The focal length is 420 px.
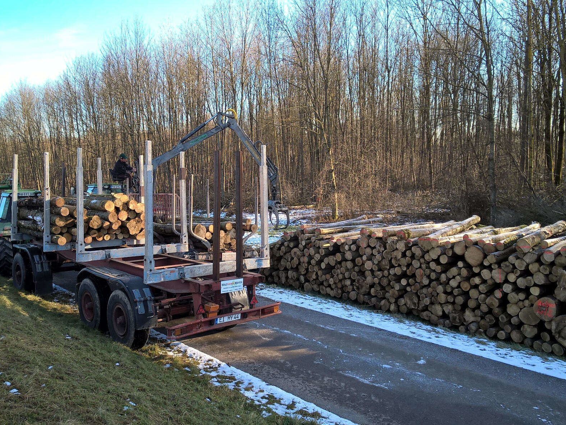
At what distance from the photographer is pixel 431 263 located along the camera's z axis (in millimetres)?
7660

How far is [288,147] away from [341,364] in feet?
81.5

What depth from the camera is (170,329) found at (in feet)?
16.9

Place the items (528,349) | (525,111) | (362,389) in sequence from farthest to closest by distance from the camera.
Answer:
(525,111) → (528,349) → (362,389)

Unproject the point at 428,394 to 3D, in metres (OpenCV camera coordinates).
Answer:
(1.64, 2.07, 4.94)

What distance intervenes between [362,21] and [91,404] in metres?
28.8

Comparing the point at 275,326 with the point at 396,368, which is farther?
the point at 275,326

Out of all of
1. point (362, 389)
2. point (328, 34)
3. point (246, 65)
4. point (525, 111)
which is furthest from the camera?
point (246, 65)

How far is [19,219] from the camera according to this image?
30.6ft

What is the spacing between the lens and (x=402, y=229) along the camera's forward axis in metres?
8.67

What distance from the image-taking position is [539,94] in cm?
1631

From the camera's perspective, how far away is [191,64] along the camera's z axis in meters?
25.5

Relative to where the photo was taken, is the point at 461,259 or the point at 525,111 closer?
the point at 461,259

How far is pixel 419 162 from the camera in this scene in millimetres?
28700

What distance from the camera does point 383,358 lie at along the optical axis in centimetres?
591

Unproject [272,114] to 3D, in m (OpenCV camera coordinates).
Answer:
(-0.78, -6.66, 28.55)

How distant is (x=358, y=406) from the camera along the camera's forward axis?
15.0 ft

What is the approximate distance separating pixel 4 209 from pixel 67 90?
1272 inches

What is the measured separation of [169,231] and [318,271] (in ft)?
11.4

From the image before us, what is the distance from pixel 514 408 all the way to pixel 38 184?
43762 millimetres

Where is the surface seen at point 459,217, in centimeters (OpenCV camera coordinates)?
(636, 18, 1579)

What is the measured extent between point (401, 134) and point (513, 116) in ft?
23.6

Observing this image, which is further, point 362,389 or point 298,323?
point 298,323
